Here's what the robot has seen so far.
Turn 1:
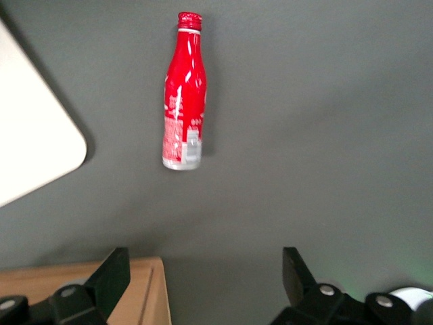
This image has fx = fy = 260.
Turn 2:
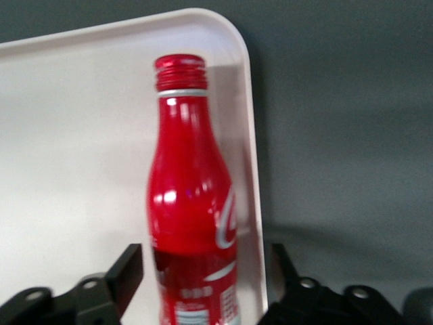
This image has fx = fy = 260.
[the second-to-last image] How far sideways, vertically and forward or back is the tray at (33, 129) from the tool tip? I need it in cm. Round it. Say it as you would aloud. left: twenty-four centimetres, up: seven centimetres and forward: twenty centimetres
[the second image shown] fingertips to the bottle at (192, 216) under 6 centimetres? yep
